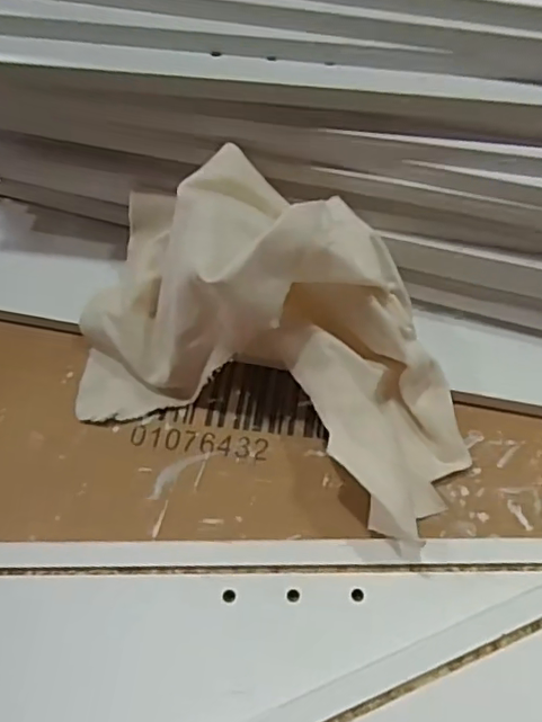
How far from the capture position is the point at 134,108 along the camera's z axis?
1.241 ft

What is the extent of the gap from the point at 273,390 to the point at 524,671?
201mm

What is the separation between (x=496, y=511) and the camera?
1.185 feet

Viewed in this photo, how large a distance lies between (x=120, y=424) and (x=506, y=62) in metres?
0.298

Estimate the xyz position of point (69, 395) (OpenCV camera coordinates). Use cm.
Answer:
(-12.8, 2.2, 41.4)

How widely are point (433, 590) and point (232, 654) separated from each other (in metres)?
0.103

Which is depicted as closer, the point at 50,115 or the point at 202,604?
the point at 202,604

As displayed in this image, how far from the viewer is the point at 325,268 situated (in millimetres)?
328

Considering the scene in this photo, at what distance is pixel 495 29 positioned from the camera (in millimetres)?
340

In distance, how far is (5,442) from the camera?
1.297 ft

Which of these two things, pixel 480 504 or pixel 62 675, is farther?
pixel 480 504

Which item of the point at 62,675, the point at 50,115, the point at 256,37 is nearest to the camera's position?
the point at 62,675

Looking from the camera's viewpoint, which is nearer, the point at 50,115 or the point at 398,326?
the point at 398,326

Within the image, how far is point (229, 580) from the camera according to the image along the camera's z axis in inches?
13.22

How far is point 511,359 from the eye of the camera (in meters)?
0.400

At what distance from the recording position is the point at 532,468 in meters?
0.375

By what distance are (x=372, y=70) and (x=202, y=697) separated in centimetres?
32.8

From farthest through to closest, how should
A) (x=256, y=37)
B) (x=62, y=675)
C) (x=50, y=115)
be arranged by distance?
(x=50, y=115) > (x=256, y=37) > (x=62, y=675)

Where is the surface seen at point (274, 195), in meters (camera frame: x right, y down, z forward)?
(0.002, -0.094, 0.366)

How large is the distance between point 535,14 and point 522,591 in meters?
0.295

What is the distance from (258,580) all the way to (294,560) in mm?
22

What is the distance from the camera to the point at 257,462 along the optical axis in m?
0.384

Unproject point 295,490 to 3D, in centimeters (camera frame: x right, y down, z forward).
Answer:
(1.4, 7.4, 37.3)
